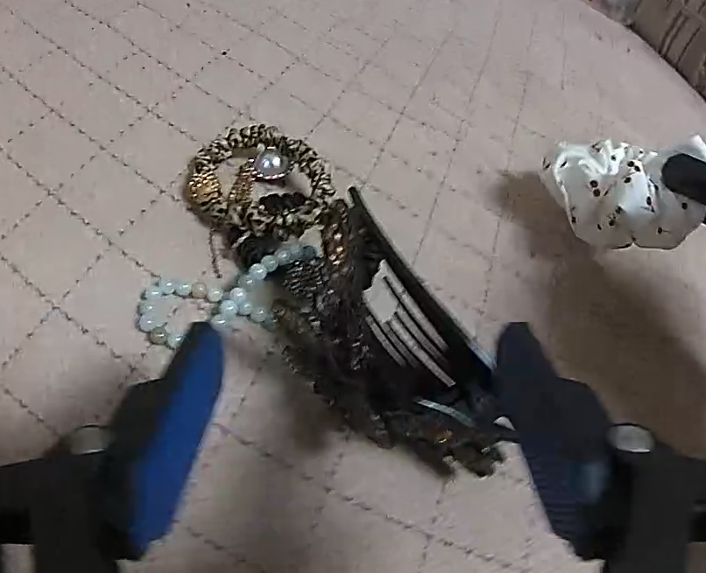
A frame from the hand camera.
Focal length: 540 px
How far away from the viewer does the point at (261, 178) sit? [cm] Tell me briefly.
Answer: I'd estimate 22.6 cm.
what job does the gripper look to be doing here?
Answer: probably sorting or picking up accessories
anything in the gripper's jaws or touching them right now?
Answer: doesn't look gripped; right jaw may be touching the dark clip
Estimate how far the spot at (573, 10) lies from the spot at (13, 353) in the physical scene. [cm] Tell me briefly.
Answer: The distance is about 65.6 cm.
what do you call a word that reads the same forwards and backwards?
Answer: It's called a palindrome.
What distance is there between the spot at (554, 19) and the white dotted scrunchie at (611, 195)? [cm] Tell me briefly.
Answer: Somewhere around 36.8 cm.
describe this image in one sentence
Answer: A two-jaw gripper is over a pale quilted surface with a pile of hair accessories and a pale beaded loop, and a white spotted scrunchie sits off to the right.
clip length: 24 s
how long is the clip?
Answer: 24 s
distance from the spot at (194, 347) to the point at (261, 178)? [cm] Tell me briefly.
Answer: That's roughly 13.3 cm.
